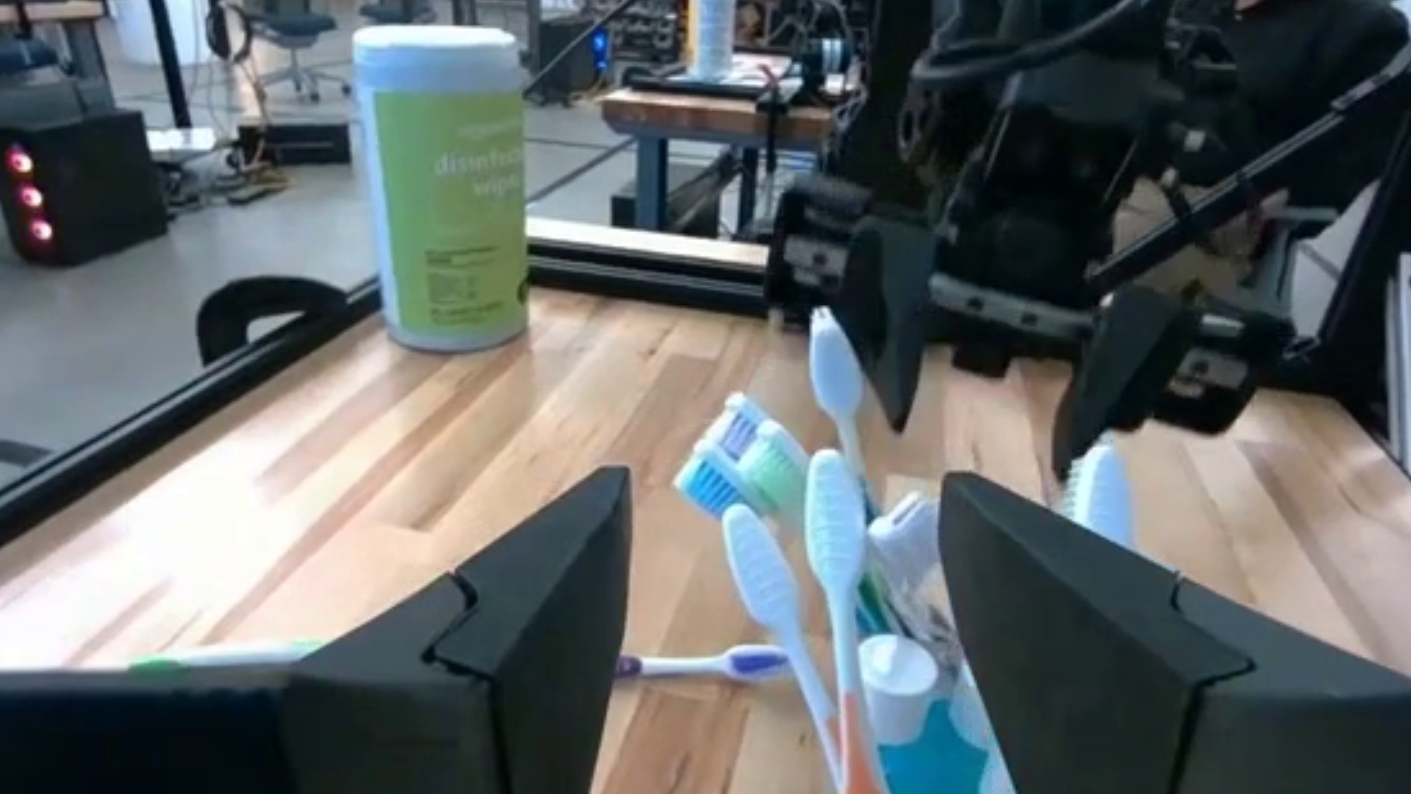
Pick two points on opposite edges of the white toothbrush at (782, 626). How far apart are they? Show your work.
Real span ≈ 6.6 cm
Endpoints: (735, 507), (839, 767)
Span in pixels = √((839 − 735)² + (767 − 507)²) = 280 px
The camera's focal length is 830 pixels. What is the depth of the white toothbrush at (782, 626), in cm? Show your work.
Distance = focal length × real span ÷ span in pixels = 830 × 6.6 ÷ 280 = 19.6 cm
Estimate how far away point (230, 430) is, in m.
0.496
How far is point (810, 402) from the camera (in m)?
0.562
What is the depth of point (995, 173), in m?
0.296
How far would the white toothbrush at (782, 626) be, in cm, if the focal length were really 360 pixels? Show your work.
Distance = focal length × real span ÷ span in pixels = 360 × 6.6 ÷ 280 = 8.5 cm
